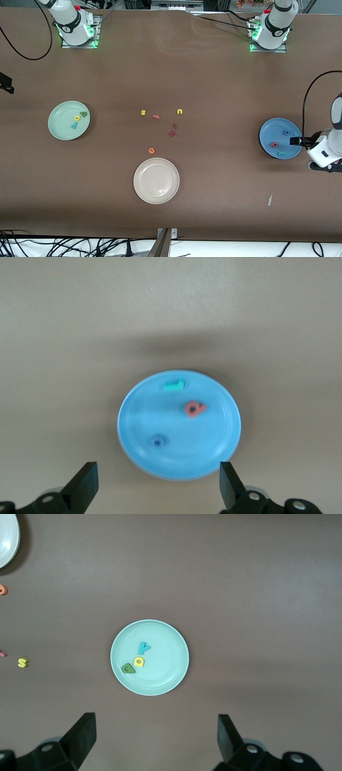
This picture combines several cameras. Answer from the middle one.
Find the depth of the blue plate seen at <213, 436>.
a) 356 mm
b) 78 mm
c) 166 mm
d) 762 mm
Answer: a) 356 mm
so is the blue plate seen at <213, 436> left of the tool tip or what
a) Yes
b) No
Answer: b) No
